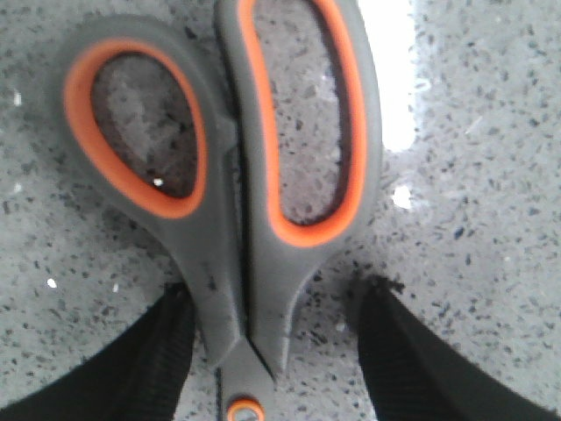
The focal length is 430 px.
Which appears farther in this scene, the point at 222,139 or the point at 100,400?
the point at 222,139

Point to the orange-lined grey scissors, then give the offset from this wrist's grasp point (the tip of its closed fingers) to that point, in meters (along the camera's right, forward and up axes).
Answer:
(219, 193), offset (-0.015, -0.007, 0.033)

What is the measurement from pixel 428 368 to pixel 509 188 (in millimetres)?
63

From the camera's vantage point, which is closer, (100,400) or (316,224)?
(100,400)

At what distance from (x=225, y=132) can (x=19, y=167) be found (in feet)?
0.194

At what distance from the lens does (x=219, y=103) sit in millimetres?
105

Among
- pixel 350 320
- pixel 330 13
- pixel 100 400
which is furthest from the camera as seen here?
pixel 350 320

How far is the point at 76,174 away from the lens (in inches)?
4.68

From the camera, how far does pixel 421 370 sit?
77mm

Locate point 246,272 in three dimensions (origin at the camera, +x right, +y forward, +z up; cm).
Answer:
(-0.9, 11.7, -2.1)

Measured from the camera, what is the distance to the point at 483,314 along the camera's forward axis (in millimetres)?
127

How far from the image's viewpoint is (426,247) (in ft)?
0.401

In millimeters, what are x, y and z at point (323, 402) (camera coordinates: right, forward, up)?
(13, 136, -65)

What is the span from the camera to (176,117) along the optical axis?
0.376ft

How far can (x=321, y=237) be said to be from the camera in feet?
0.366

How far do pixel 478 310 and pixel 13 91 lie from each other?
0.462 feet

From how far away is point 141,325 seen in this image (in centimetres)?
8.9

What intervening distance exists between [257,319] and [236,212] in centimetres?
3.0
